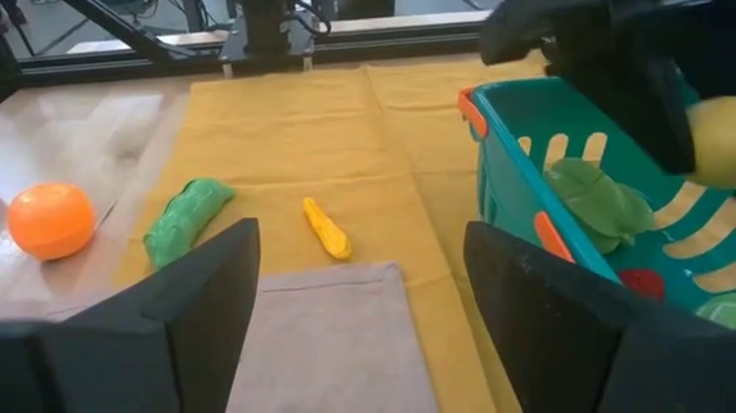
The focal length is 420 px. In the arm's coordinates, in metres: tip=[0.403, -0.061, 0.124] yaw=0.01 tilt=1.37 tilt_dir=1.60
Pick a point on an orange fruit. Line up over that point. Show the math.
Orange fruit: pixel (49, 219)
Going straight down, the gripper lands: below the image
Offset right in the image: about -0.201 m
Offset up in the image: about 0.140 m
Image right, in the arm's axes = (cos(yaw), sin(yaw)) = (cos(0.01), sin(0.01)) = (1.000, 0.010)
Image up, in the arm's axes = (-sin(yaw), cos(yaw)) = (-0.010, 1.000)
Move = offset right * image right + offset up * image up = -0.201 * (1.000, 0.010) + 0.140 * (-0.010, 1.000) = (-0.202, 0.138) m
Goal = tip + move = (0.403, -0.061) + (-0.202, 0.138) = (0.201, 0.077) m
Length of the move = sqrt((-0.202)^2 + 0.138^2) = 0.245 m
Lined up before moving (within 0.02 m)? 0.245 >= 0.02, so no
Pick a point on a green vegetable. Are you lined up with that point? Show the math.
Green vegetable: pixel (184, 218)
Going straight down, the gripper lands: below the image
Offset right in the image: about -0.114 m
Offset up in the image: about 0.149 m
Image right, in the arm's axes = (cos(yaw), sin(yaw)) = (cos(0.01), sin(0.01)) = (1.000, 0.010)
Image up, in the arm's axes = (-sin(yaw), cos(yaw)) = (-0.010, 1.000)
Move = offset right * image right + offset up * image up = -0.114 * (1.000, 0.010) + 0.149 * (-0.010, 1.000) = (-0.115, 0.148) m
Goal = tip + move = (0.403, -0.061) + (-0.115, 0.148) = (0.288, 0.087) m
Length of the move = sqrt((-0.115)^2 + 0.148^2) = 0.187 m
Lined up (within 0.02 m)? 0.187 >= 0.02, so no
